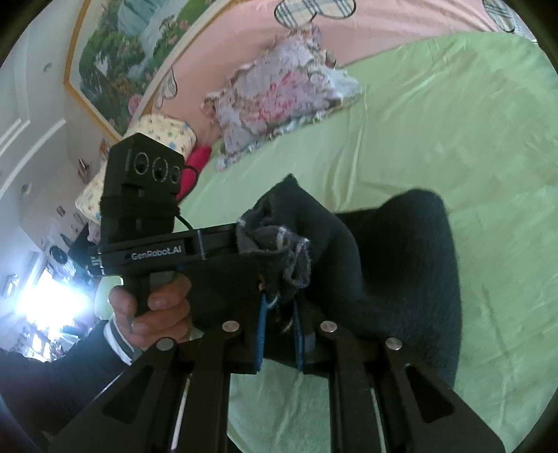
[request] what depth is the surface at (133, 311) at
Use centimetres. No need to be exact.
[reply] 12
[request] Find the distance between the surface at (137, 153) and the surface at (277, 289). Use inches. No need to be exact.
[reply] 5
